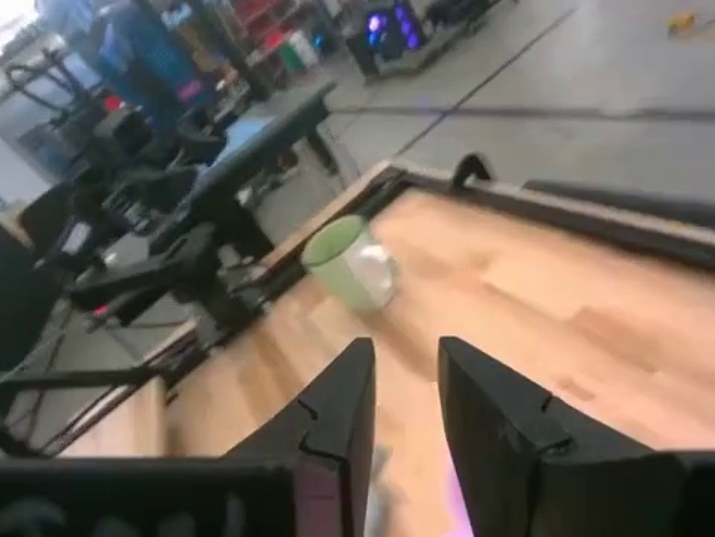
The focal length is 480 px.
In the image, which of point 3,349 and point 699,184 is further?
point 3,349

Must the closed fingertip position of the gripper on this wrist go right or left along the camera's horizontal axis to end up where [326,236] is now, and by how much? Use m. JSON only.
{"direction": "left", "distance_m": 0.049}

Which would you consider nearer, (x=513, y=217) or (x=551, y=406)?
(x=551, y=406)

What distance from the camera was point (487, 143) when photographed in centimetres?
277.3

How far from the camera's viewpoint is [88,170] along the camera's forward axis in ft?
2.040

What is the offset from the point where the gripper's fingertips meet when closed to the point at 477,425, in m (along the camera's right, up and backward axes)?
(0.009, -0.007, 0.028)

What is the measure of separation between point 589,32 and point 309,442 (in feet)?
12.348

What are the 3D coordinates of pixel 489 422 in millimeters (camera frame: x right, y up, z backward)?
(21, -24, -75)

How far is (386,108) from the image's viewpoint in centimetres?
439.7

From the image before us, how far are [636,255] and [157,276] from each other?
0.622m

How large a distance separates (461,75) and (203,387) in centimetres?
375.4

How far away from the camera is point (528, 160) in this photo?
2397 mm

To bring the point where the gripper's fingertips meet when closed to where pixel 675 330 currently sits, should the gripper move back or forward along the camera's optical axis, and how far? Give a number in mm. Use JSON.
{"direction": "forward", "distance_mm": 266}

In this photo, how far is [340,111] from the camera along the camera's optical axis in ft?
17.052

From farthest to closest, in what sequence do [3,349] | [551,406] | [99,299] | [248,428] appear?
[3,349], [99,299], [248,428], [551,406]

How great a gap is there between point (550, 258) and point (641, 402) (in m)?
0.194

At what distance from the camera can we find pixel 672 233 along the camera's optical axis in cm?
42.9

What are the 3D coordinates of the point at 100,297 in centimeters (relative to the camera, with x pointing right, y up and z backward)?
(-42.3, -4.8, -79.3)

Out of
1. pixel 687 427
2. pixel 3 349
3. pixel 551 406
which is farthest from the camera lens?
pixel 3 349

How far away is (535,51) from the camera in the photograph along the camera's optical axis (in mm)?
3374

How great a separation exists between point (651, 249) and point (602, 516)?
0.463 meters

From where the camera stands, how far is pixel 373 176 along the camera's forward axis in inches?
35.83

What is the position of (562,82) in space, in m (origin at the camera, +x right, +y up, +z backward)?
(1.201, 1.088, -2.820)

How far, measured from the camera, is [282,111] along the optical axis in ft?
3.847

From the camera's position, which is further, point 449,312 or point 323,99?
point 323,99

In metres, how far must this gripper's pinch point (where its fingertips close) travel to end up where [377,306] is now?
0.499

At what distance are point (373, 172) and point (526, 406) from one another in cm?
87.7
